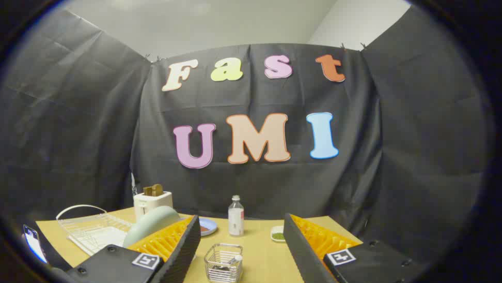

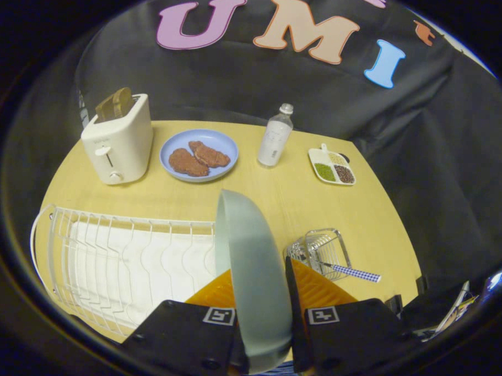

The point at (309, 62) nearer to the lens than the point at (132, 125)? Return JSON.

{"value": false}

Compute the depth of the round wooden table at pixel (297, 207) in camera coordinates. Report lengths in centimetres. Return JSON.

{"value_cm": 41}

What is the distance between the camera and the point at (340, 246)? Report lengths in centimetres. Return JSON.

{"value_cm": 36}

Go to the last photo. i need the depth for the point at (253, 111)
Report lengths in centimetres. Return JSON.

{"value_cm": 66}

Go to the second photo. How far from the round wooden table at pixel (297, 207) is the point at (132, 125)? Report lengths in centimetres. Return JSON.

{"value_cm": 42}

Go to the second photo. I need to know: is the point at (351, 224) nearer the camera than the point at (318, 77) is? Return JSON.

{"value": true}

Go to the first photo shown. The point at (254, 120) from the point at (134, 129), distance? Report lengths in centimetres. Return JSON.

{"value_cm": 88}

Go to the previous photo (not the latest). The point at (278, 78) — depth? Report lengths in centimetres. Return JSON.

{"value_cm": 104}

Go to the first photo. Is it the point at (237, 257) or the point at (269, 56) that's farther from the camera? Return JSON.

{"value": "point at (269, 56)"}

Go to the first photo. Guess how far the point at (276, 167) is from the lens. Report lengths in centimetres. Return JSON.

{"value_cm": 91}

